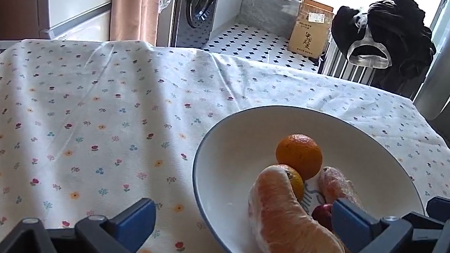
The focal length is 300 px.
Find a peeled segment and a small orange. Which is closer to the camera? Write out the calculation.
Peeled segment: at (292, 241), depth ≈ 19.4 cm
Small orange: at (299, 151), depth ≈ 25.7 cm
Depths: 19.4 < 25.7
Closer: peeled segment
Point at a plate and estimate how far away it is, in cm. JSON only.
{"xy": [238, 147], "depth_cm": 27.1}
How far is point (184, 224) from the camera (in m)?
0.220
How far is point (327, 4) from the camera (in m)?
2.559
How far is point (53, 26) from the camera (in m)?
0.760
